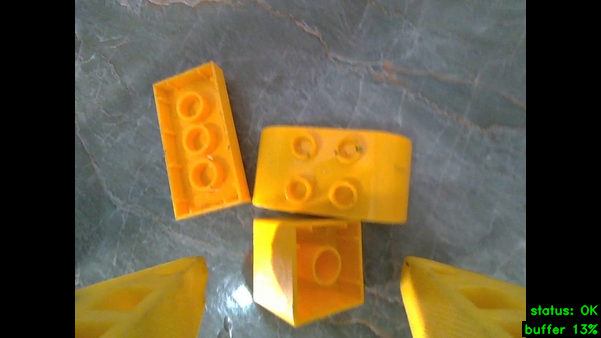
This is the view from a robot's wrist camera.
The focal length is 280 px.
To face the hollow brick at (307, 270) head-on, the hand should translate 0.001 m right and 0.000 m down.
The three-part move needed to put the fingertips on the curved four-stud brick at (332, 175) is 0.010 m right, 0.027 m up and 0.018 m forward.
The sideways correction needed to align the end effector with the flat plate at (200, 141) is 0.047 m left.
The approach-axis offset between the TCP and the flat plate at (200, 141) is 0.048 m.
